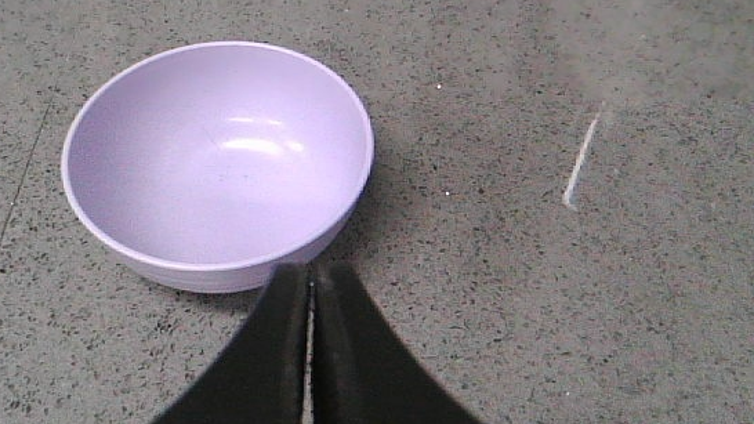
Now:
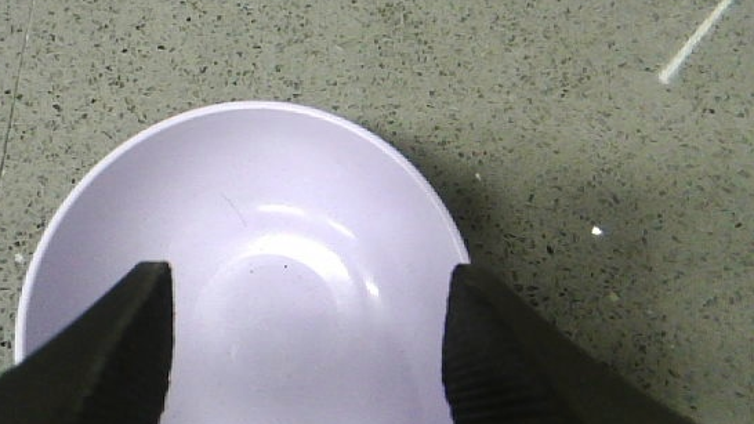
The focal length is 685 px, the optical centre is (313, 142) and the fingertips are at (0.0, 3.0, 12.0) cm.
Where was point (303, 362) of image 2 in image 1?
[246, 203]
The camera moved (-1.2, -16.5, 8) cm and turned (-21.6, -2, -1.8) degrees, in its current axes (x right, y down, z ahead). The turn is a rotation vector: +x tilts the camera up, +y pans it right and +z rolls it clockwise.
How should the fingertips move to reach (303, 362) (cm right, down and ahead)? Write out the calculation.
Same point in image 1: (246, 203)
Lens distortion: small
Corrected for the turn = (246, 203) rotated by (21.6, 2, 1.8) degrees = (270, -63)
Disparity in y = -63 - 362 = -425 px
Pixels from centre = -63 - 142 = -205 px
Depth = (focal length · move down - pixels from centre · move ahead) / disparity = (685 · (-16.5) - (-205) · 8) / (-425) = (-11302.5 - (-1640)) / (-425) = -9662.5 / (-425) = 22.7 cm
Right of the camera = (x - centre x) · depth / focal length = (303 - 313) · 22.7 / 685 = -0.3 cm
Down from the camera = (y - centre y) · depth / focal length = (362 - 142) · 22.7 / 685 = 7.3 cm
From the fingertips = (right, down, depth) - fingertips = (-0.3, 7.3, 22.7) - (0.0, 3.0, 12.0) = (-0.3, 4.3, 10.7) cm
Would the fingertips close on that exact spot? no
